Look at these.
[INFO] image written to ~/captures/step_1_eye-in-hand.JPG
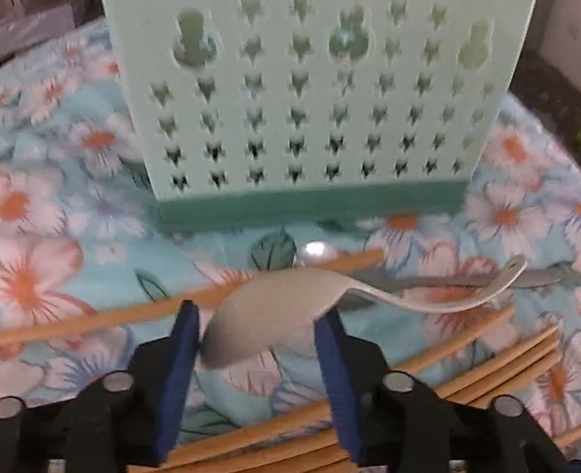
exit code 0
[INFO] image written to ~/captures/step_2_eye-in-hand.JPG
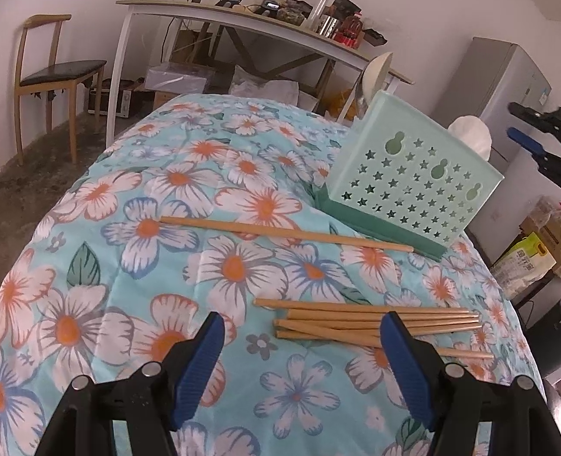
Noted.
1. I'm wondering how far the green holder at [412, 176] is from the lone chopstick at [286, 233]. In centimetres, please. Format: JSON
{"estimate_cm": 14.0}
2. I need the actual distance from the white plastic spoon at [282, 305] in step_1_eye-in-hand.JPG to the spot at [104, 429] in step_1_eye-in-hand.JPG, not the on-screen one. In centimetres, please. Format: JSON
{"estimate_cm": 6.1}
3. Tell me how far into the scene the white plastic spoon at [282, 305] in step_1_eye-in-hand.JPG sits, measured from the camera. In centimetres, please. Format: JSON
{"estimate_cm": 10.8}
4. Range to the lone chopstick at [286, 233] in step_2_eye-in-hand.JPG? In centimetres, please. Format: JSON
{"estimate_cm": 20.3}
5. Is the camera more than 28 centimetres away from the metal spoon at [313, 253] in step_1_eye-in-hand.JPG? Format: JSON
{"estimate": false}
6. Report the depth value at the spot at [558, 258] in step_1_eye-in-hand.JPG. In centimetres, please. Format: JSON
{"estimate_cm": 18.4}
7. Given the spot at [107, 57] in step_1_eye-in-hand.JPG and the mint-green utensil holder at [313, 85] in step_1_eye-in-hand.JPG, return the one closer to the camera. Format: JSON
{"estimate": "mint-green utensil holder at [313, 85] in step_1_eye-in-hand.JPG"}
